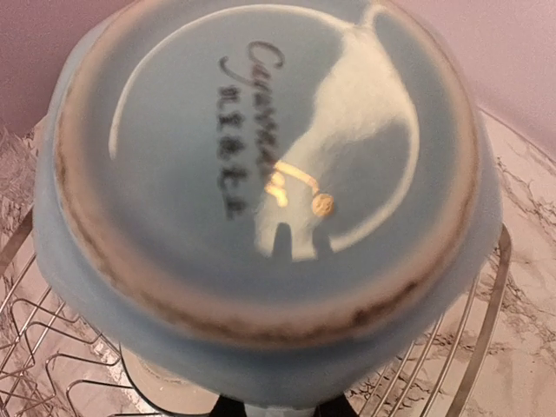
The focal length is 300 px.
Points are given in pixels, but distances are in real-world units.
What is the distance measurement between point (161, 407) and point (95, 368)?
0.142 metres

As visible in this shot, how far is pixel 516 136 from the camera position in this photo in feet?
1.006

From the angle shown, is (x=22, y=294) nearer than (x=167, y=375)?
No

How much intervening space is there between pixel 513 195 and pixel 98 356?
0.476 m

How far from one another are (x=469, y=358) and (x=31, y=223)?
0.524 m

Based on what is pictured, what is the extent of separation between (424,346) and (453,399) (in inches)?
2.29

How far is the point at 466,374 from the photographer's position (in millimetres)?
193

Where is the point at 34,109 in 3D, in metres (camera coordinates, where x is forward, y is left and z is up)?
(0.458, 0.485, 0.198)

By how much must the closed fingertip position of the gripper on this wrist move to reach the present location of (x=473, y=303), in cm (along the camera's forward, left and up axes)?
(12.9, -18.5, -3.8)

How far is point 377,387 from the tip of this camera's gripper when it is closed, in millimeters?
167

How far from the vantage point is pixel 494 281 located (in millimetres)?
228

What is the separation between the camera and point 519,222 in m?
0.252

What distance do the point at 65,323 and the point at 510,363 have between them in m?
0.443

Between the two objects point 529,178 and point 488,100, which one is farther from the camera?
point 488,100

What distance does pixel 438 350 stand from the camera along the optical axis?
0.684 feet

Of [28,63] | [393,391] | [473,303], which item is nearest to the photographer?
[393,391]

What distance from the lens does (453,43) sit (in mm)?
318

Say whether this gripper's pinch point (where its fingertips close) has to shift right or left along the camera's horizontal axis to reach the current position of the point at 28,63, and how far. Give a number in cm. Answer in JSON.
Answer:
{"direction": "left", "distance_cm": 47.1}

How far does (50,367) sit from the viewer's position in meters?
0.224

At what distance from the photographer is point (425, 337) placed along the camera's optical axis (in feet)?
0.708

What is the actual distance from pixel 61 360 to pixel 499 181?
1.711ft

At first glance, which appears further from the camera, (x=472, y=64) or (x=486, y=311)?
(x=472, y=64)

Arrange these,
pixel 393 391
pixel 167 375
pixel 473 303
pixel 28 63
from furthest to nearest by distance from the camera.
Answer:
pixel 28 63 → pixel 473 303 → pixel 393 391 → pixel 167 375

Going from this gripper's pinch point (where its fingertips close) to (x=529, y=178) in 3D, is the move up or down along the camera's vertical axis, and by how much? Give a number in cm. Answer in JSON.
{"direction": "up", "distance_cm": 8.7}

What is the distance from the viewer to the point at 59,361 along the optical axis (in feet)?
0.747

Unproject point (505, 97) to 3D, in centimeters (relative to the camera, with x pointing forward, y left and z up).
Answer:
(31.1, -32.7, 15.2)

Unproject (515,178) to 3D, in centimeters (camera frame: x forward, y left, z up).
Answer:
(27.8, -29.6, 3.4)
